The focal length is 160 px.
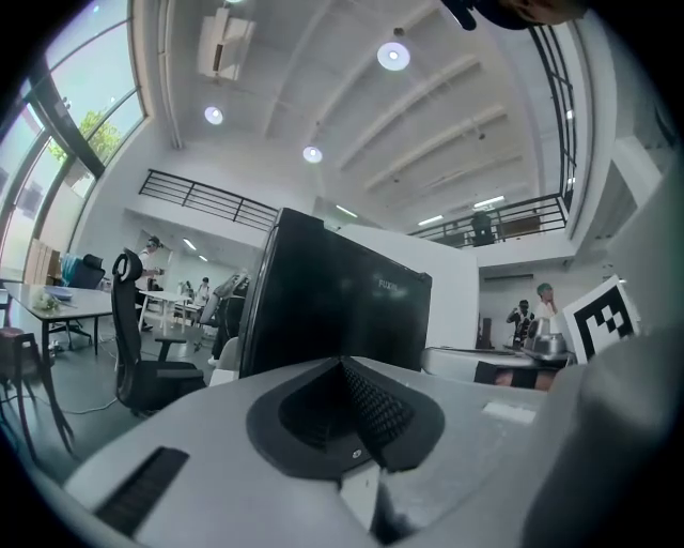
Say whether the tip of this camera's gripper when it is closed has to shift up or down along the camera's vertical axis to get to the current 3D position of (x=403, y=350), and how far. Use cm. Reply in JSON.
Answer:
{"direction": "down", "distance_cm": 11.1}

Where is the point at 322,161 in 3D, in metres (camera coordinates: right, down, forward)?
(-0.710, -4.167, 5.188)

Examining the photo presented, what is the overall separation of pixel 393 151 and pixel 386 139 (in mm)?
480

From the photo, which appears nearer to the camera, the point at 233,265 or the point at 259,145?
the point at 259,145

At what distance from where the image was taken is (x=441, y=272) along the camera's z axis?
221.6 centimetres

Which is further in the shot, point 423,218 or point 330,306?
point 423,218

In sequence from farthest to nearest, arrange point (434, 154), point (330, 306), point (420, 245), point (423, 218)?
1. point (423, 218)
2. point (434, 154)
3. point (420, 245)
4. point (330, 306)

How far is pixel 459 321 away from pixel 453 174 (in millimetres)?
5215

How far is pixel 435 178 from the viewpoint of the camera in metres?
4.73

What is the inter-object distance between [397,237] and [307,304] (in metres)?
3.17

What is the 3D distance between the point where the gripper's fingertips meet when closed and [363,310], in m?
0.16

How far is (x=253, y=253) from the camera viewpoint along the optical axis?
14.543 ft

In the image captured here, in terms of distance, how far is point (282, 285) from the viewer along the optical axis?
7.80 inches

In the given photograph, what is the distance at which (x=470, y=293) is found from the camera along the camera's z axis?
182.7cm

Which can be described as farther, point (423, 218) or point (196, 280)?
point (423, 218)

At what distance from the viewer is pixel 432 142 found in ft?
11.82

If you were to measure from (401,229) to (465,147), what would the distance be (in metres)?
3.89

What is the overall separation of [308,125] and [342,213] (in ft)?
10.56

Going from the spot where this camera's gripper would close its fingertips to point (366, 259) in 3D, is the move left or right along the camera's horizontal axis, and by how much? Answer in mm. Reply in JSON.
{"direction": "right", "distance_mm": 34}

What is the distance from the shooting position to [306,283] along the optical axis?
214mm

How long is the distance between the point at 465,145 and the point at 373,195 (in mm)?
3814

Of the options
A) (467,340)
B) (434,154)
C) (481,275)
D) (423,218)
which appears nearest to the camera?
(467,340)

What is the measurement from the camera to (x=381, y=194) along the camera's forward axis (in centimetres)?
612.8

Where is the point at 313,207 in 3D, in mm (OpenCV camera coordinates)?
(-951, -2306, 5219)

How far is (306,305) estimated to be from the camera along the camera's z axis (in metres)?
0.21

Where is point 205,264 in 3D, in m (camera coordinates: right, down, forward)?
(-4.681, -0.342, 4.611)

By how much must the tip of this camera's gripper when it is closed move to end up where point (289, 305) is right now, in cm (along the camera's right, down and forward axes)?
(-7.6, -1.4, 9.1)
